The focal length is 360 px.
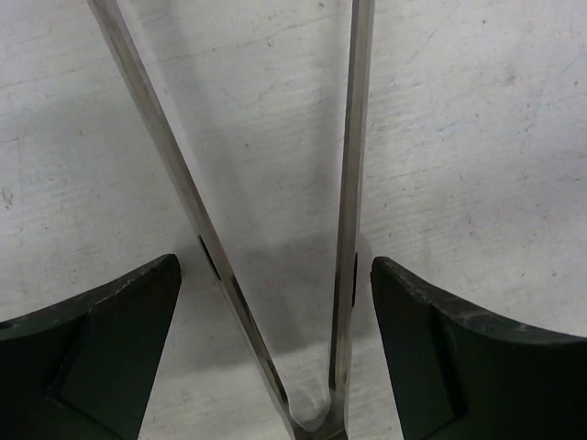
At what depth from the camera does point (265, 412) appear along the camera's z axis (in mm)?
167

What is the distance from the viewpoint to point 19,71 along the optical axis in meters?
0.136

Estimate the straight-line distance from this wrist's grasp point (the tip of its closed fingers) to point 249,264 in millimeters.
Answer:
12

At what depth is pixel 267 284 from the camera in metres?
0.157

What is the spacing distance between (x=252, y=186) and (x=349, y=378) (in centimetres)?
9.9

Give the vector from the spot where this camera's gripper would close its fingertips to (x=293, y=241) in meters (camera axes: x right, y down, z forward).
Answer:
(0.008, -0.009, 0.005)

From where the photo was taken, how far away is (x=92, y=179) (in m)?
0.145

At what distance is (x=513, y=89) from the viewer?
15.1 centimetres

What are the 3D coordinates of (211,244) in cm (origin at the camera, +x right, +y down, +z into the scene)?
(-3.2, 0.9, 15.2)

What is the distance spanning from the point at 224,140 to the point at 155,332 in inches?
3.04

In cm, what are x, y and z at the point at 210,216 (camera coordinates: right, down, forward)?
(-3.2, -0.3, 15.0)

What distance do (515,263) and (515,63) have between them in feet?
0.286

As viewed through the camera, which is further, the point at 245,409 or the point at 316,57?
the point at 245,409

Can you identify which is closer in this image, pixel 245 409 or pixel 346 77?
pixel 346 77

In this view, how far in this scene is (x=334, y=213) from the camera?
15.4 cm

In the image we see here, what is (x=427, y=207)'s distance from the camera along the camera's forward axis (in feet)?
0.514

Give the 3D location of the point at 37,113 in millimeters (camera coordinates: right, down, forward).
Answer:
(-97, -43, 139)

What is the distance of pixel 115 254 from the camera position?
0.150m

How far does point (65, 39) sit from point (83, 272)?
9.2 centimetres

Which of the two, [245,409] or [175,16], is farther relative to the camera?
[245,409]

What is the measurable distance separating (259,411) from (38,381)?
120mm

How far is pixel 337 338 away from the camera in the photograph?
0.536 ft

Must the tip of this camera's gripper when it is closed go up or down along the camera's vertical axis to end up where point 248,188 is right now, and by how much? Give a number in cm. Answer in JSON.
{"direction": "up", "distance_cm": 3.1}

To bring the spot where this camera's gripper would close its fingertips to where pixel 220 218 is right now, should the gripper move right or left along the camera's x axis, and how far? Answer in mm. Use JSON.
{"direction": "left", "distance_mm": 22}

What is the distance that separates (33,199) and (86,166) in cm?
2.6
